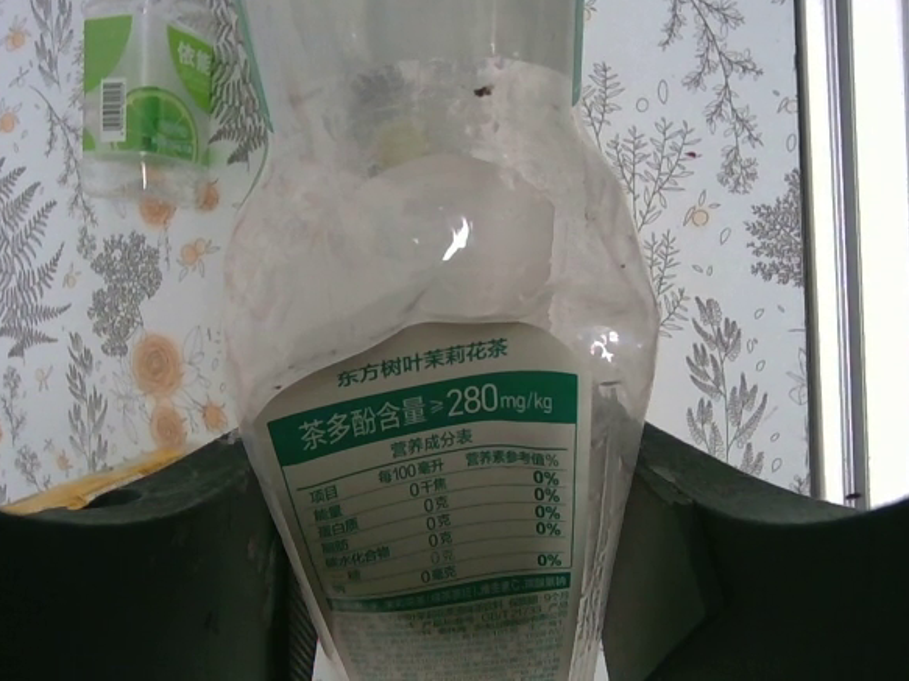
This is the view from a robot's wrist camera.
<question>would 0.4 m of forward travel leave the gripper short of the bottle near (150, 25)
(yes/no)</question>
<answer>No.</answer>
<question>What's the distance between the gripper's fingertips and the green-and-white label near (434, 451) in metres?</question>
<answer>About 0.069 m.</answer>
<question>What direction, left or right, puts the gripper in line with the bottle near (150, 25)?</question>
<answer>Left.</answer>
